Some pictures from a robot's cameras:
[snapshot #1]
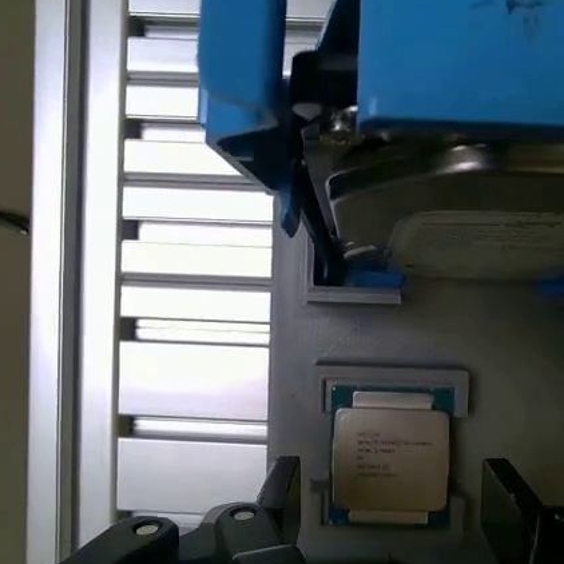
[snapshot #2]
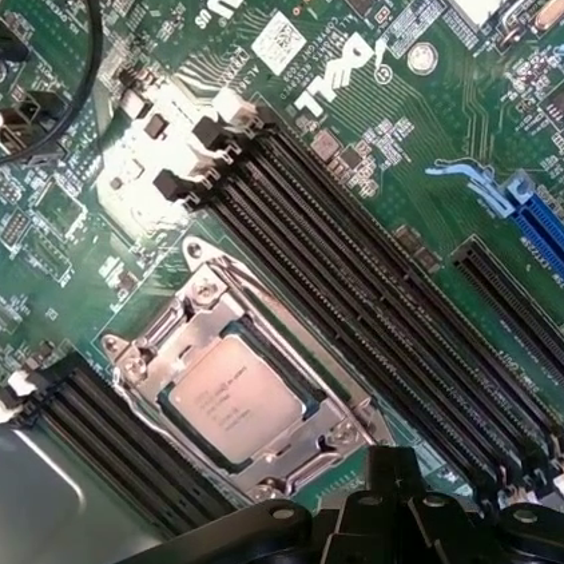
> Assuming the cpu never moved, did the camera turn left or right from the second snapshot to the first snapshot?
Left.
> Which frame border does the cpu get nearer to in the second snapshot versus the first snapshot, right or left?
Left.
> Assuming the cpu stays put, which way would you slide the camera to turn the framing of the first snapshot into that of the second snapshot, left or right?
Right.
